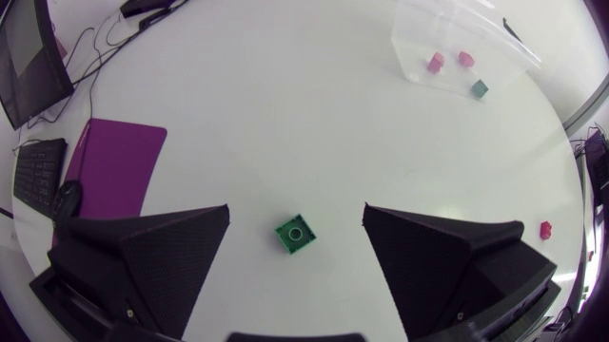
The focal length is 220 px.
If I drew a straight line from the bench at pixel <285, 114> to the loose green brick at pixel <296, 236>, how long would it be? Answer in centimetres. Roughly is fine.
16 centimetres

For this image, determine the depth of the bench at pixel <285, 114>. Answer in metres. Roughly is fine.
0.29 metres

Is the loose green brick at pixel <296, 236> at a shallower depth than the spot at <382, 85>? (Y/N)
Y

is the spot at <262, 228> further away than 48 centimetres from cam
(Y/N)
N

